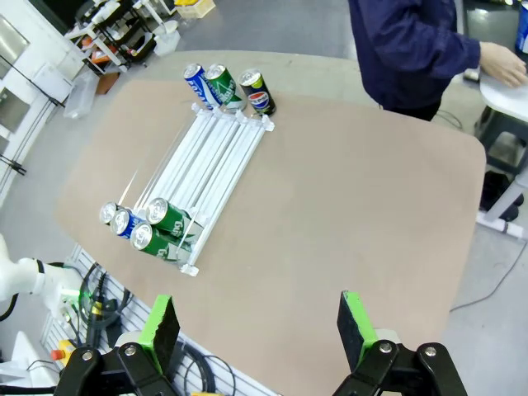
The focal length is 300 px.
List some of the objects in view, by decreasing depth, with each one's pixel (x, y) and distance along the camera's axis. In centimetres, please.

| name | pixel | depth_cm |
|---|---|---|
| clear plastic bin | [79, 103] | 264.0 |
| white bucket | [167, 38] | 258.7 |
| white can rack | [200, 176] | 67.6 |
| blue soda can | [194, 73] | 63.8 |
| green soda can | [223, 84] | 63.3 |
| black pepsi can | [252, 82] | 59.2 |
| blue soda can | [122, 224] | 52.3 |
| green soda can | [165, 217] | 49.6 |
| green soda can | [144, 238] | 49.2 |

